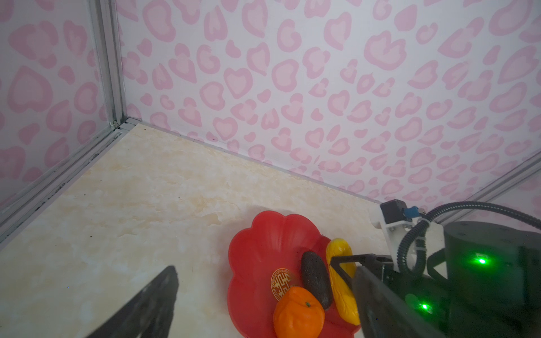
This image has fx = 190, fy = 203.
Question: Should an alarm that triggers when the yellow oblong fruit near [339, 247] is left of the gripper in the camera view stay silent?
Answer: yes

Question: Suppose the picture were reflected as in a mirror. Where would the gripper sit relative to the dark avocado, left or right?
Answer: right

